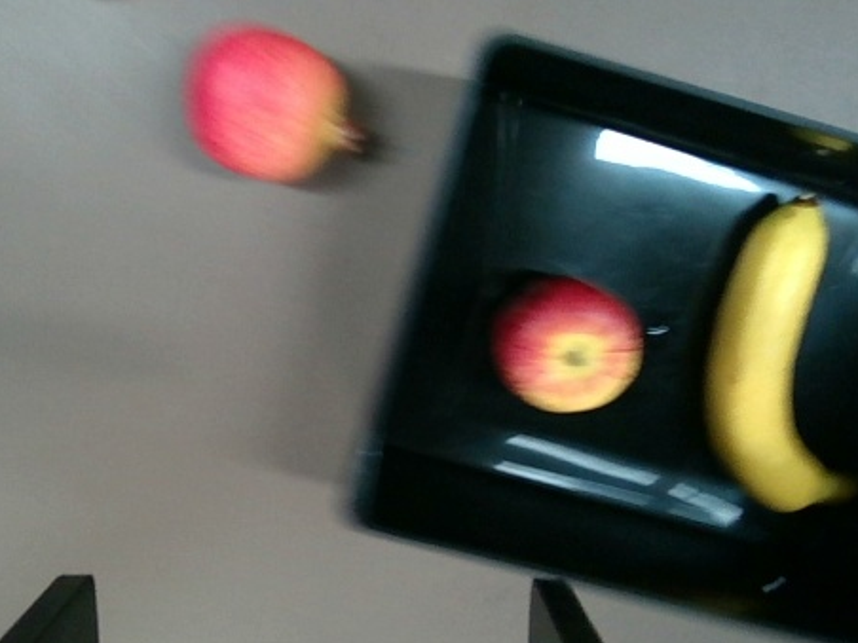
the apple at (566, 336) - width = 3.0 inches.
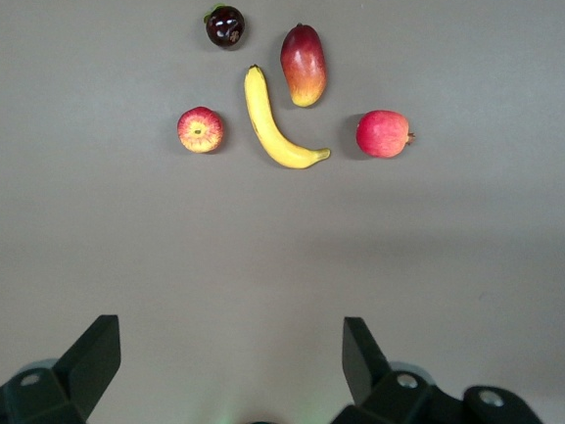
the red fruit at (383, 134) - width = 3.0 inches.
